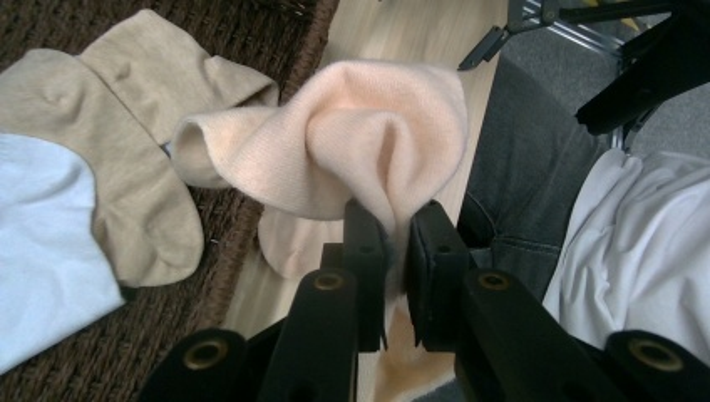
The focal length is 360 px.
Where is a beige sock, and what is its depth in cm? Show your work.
Pixel: (61, 106)
Edges: (22, 60), (186, 276)
Size in the image = sqrt((186 - 22)^2 + (276 - 60)^2) = 271 px
Real size ≈ 16.0 cm
Depth = focal length * real size / size in the image = 360 * 16.0 / 271 = 21.3 cm
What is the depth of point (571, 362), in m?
0.050
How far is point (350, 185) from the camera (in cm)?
9.4
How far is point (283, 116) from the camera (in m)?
0.089
